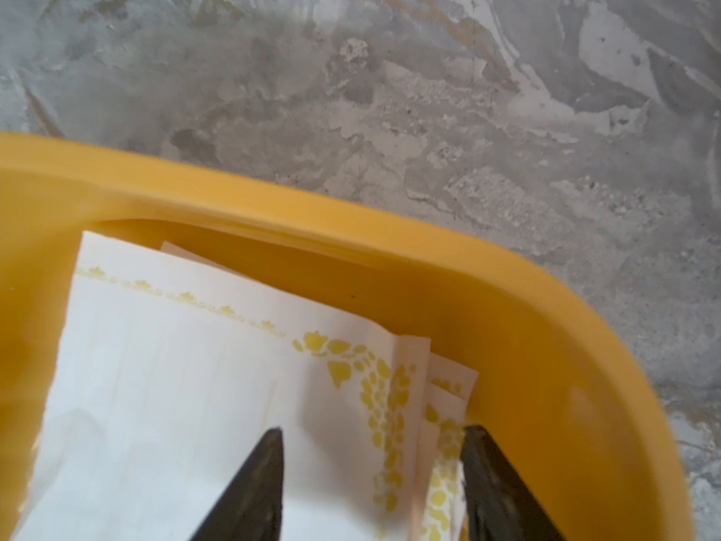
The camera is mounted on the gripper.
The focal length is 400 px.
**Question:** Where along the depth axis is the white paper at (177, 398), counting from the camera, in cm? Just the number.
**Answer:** 11.0

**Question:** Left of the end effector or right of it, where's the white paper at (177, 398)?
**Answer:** left

